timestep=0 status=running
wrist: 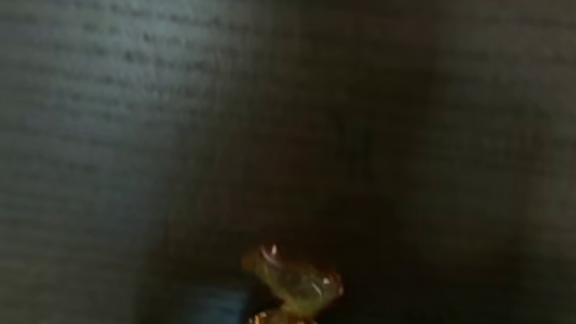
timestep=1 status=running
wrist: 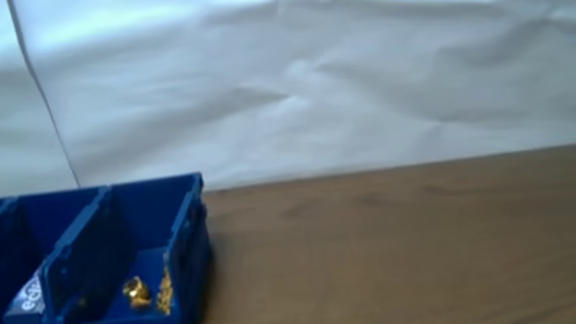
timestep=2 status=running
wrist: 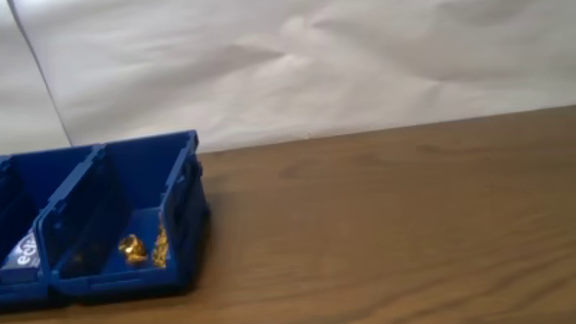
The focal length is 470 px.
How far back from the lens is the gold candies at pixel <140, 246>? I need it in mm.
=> The estimated depth of the gold candies at pixel <140, 246> from the camera is 427 millimetres.
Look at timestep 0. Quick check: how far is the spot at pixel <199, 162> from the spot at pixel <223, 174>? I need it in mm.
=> A string stretched from the spot at pixel <199, 162> to the spot at pixel <223, 174> would measure 5 millimetres.
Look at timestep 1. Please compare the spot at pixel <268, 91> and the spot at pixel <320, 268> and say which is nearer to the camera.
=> Comparing the spot at pixel <268, 91> and the spot at pixel <320, 268>, the smaller distance from the camera belongs to the spot at pixel <320, 268>.
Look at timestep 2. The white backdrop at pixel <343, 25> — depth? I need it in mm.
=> Looking through the camera, the white backdrop at pixel <343, 25> is about 548 millimetres away.
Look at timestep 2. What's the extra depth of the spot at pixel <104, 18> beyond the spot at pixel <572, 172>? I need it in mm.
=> The depth offset of the spot at pixel <104, 18> relative to the spot at pixel <572, 172> is 77 millimetres.
